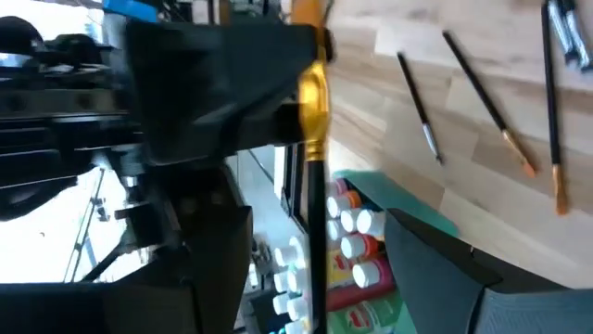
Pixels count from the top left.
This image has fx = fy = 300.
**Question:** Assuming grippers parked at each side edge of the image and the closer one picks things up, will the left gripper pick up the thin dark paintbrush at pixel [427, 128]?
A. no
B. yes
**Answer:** A.

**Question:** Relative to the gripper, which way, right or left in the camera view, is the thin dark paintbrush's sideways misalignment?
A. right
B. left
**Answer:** A.

